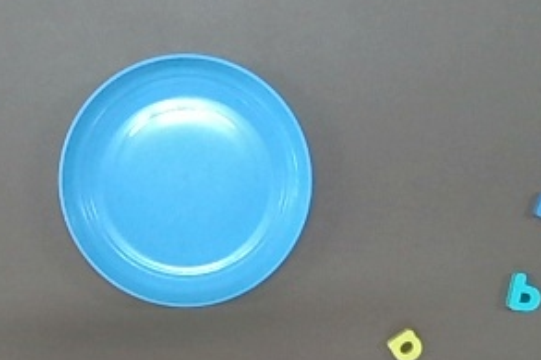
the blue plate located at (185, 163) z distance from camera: 57.3 cm
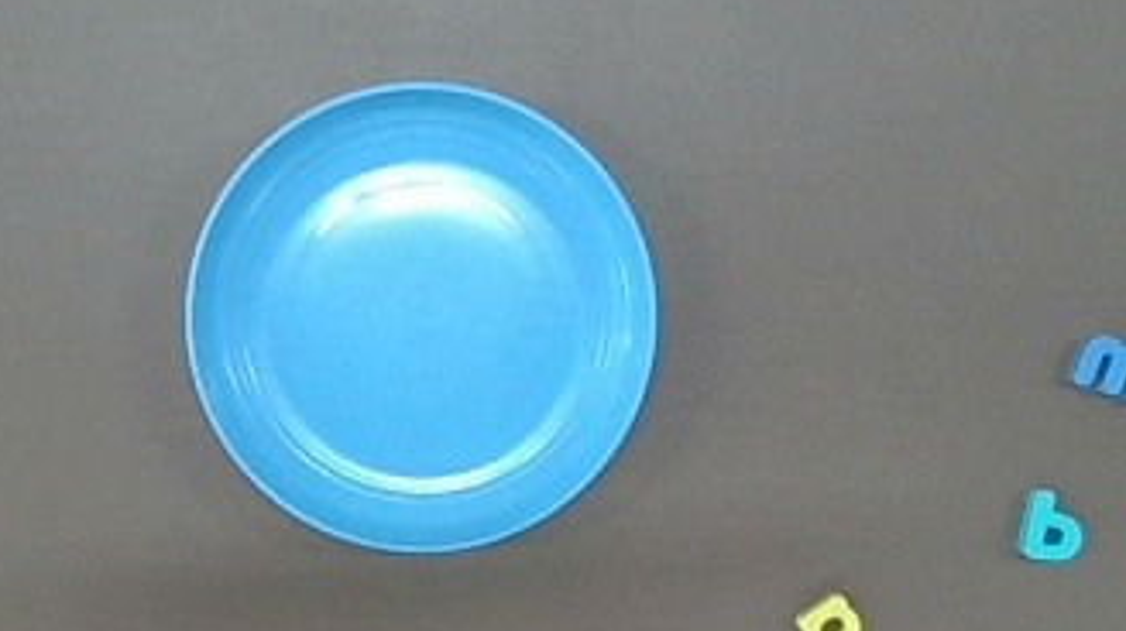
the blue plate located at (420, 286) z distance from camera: 57.3 cm
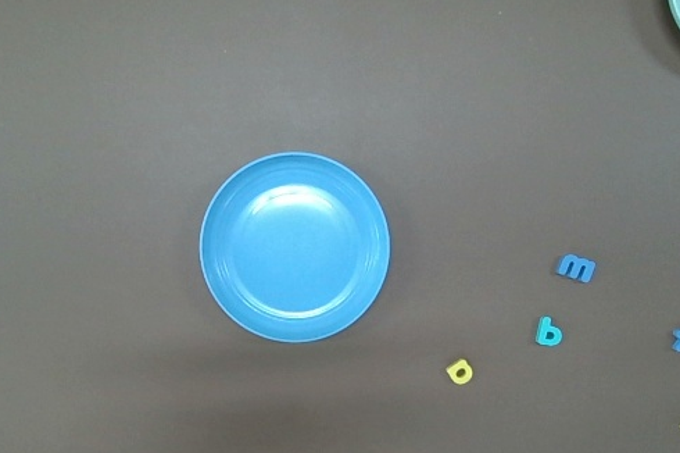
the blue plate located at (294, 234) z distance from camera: 57.3 cm
